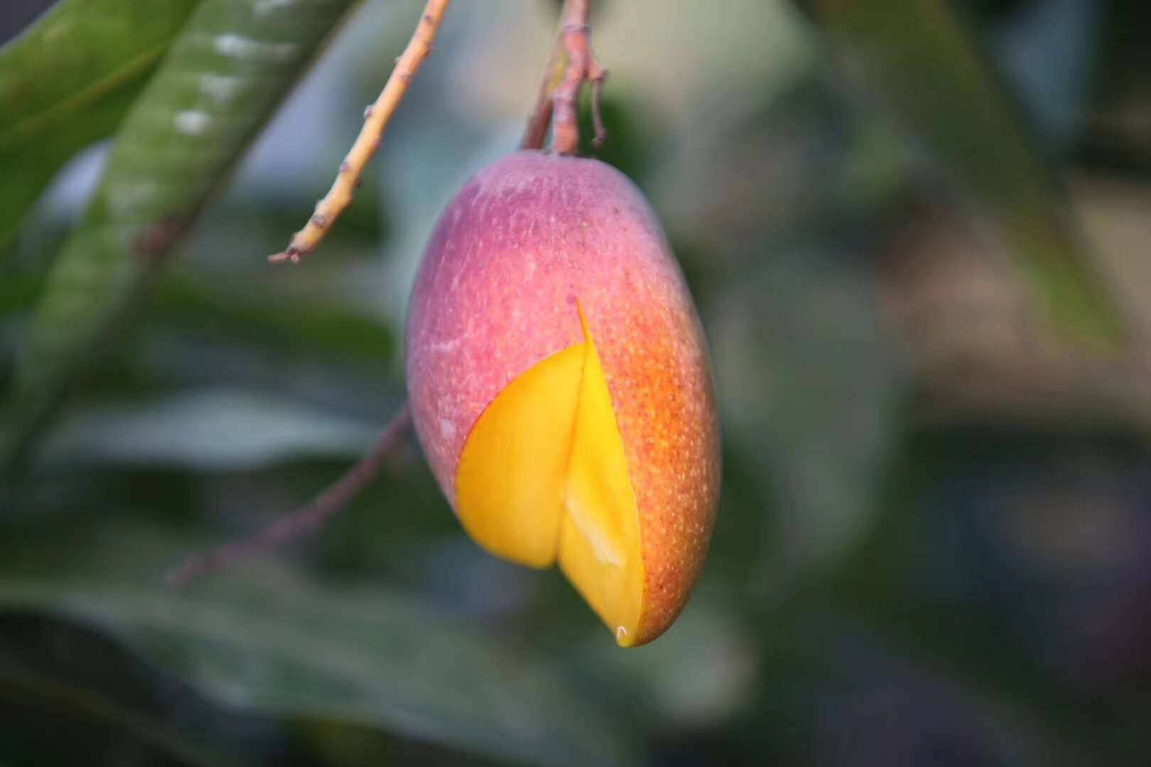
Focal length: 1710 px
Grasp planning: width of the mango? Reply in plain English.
Side to side, the width of the mango is about 5.9 cm.
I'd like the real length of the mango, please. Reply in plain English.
In the real world, the longest dimension of the mango is about 9.9 cm.
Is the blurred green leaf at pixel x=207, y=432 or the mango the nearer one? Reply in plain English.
When the blurred green leaf at pixel x=207, y=432 and the mango are compared by distance to the camera, the closer is the mango.
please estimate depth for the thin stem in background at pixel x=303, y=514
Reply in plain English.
The thin stem in background at pixel x=303, y=514 is at a depth of 41.3 cm.
